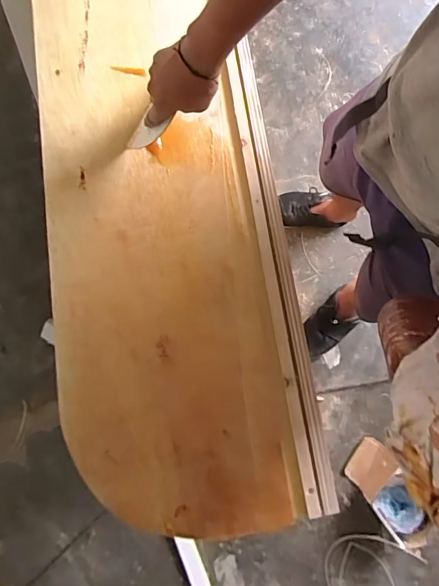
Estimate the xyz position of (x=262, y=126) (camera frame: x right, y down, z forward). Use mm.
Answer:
(64, -253, 564)

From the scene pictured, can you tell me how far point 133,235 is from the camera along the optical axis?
570 millimetres

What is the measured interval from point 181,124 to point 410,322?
387 mm

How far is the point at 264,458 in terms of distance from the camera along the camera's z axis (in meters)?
0.599

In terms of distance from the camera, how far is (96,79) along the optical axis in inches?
21.69

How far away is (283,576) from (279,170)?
1078 mm

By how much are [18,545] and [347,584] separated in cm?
86.7

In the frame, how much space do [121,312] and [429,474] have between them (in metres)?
0.384

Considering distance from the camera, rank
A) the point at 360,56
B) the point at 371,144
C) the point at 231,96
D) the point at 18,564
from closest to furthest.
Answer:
the point at 371,144 < the point at 231,96 < the point at 360,56 < the point at 18,564

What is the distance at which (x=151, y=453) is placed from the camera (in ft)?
1.962

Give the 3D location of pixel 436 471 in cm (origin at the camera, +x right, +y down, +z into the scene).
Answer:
(15.3, 11.0, 33.7)

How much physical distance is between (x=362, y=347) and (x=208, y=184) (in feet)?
2.850

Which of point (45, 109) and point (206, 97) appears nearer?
point (206, 97)

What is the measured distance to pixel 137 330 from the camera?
0.588 metres

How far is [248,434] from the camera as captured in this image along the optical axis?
59.4 cm

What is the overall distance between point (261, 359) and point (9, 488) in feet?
3.508

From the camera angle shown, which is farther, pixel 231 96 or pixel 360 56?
pixel 360 56

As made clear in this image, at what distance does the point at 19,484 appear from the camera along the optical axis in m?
1.367

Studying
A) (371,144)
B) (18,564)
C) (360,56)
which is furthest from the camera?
(18,564)

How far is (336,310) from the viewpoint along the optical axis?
120.4 cm

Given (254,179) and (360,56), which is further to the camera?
(360,56)

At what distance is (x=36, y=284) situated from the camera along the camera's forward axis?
1.269 meters

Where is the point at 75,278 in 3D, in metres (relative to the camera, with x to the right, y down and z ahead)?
(-0.189, -0.035, 0.572)
